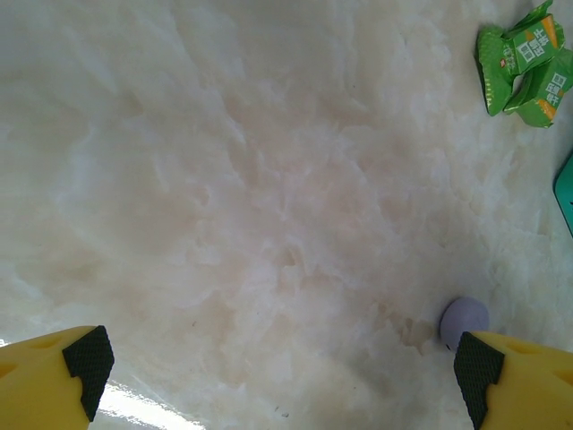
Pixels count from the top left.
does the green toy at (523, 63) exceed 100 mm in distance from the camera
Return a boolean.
True
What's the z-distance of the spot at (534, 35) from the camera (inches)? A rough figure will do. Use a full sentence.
Seen from the camera, the spot at (534, 35) lies at a depth of 11 in.
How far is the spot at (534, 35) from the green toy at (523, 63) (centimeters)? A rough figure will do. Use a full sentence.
The distance from the spot at (534, 35) to the green toy at (523, 63) is 2 cm.
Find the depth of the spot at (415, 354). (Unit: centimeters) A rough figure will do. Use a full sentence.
In this image, the depth of the spot at (415, 354) is roughly 29 cm.
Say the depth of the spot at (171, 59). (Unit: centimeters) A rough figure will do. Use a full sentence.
The z-distance from the camera to the spot at (171, 59) is 17 cm.
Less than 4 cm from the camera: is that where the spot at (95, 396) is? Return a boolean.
False
